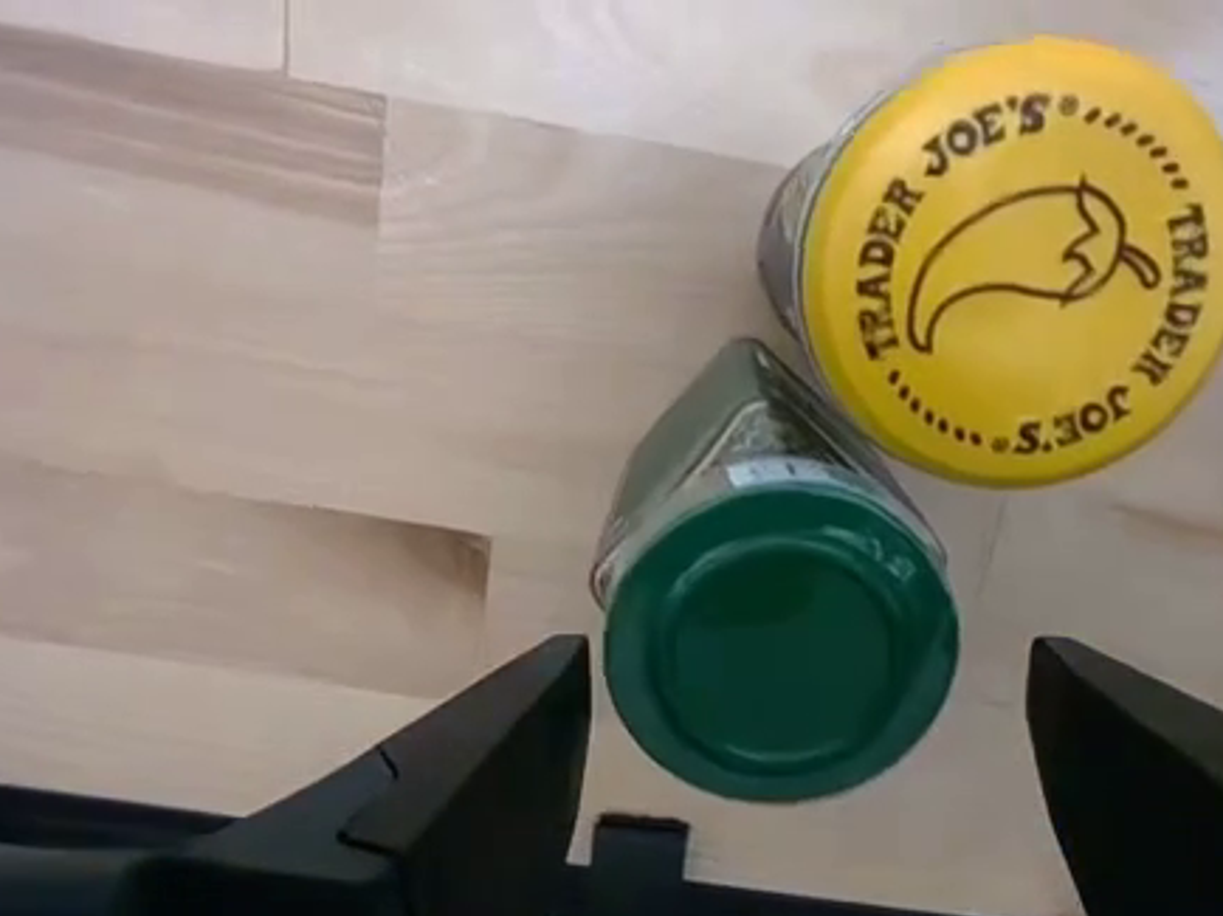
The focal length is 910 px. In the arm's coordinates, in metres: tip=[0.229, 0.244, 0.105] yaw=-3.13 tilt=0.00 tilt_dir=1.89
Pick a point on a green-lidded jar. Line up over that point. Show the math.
Green-lidded jar: pixel (770, 590)
Going straight down, the gripper lands at: (806, 655)
Offset right in the image ~ -0.004 m
Offset up in the image ~ 0.009 m
Image right, in the arm's axes = (cos(yaw), sin(yaw)) = (cos(-3.13), sin(-3.13)) = (-1.000, -0.012)
Image up, in the arm's axes = (-sin(yaw), cos(yaw)) = (0.012, -1.000)
Move = offset right * image right + offset up * image up = -0.004 * (-1.000, -0.012) + 0.009 * (0.012, -1.000) = (0.004, -0.009) m
Target = tip + move = (0.229, 0.244) + (0.004, -0.009) = (0.233, 0.235) m
Distance to move = sqrt(0.004**2 + (-0.009)**2) = 0.010 m
Lined up before the move (within 0.02 m)? 0.010 < 0.02, so yes
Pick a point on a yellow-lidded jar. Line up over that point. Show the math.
Yellow-lidded jar: pixel (1004, 255)
Going straight down, the gripper lands at: (806, 655)
Offset right in the image ~ 0.020 m
Offset up in the image ~ 0.047 m
Image right, in the arm's axes = (cos(yaw), sin(yaw)) = (cos(-3.13), sin(-3.13)) = (-1.000, -0.012)
Image up, in the arm's axes = (-sin(yaw), cos(yaw)) = (0.012, -1.000)
Move = offset right * image right + offset up * image up = 0.020 * (-1.000, -0.012) + 0.047 * (0.012, -1.000) = (-0.019, -0.047) m
Target = tip + move = (0.229, 0.244) + (-0.019, -0.047) = (0.210, 0.197) m
Distance to move = sqrt((-0.019)**2 + (-0.047)**2) = 0.051 m
Lined up before the move (within 0.02 m)? 0.051 >= 0.02, so no
